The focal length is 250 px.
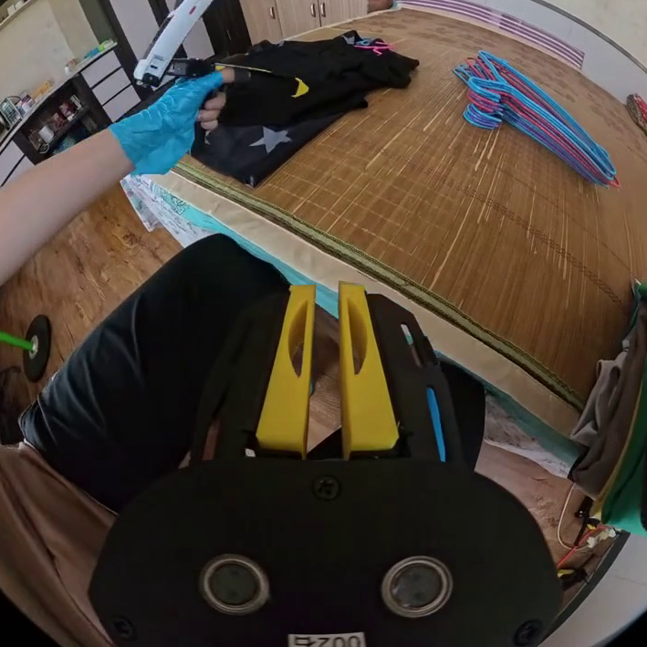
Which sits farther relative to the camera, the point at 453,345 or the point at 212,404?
the point at 453,345

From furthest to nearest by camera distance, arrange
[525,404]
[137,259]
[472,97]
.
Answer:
[137,259] > [472,97] > [525,404]

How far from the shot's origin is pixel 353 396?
0.073 metres

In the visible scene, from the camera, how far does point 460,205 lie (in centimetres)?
27.6

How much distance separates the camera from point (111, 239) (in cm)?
106.3

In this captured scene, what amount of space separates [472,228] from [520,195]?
0.129 meters

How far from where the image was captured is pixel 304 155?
1.056ft

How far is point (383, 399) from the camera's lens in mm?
72

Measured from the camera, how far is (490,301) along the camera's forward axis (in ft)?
0.784

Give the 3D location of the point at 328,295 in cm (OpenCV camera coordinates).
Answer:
(0.6, -3.0, 26.7)

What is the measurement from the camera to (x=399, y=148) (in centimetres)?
31.3

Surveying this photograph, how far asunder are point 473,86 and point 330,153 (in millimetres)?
285

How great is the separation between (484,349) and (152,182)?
57.1 centimetres

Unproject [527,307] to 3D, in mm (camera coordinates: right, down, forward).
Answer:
(231, -10, 234)

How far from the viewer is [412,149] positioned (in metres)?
0.312

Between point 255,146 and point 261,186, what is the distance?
104 mm

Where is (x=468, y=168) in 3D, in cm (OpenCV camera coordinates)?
(21.8, -22.3, 29.5)

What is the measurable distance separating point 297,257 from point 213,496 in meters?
0.250

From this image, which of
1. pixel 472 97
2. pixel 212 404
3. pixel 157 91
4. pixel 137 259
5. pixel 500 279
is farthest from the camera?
pixel 157 91

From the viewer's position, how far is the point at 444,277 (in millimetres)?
250

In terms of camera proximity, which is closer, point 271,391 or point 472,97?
point 271,391

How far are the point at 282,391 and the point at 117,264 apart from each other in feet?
4.628

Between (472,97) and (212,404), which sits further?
(472,97)
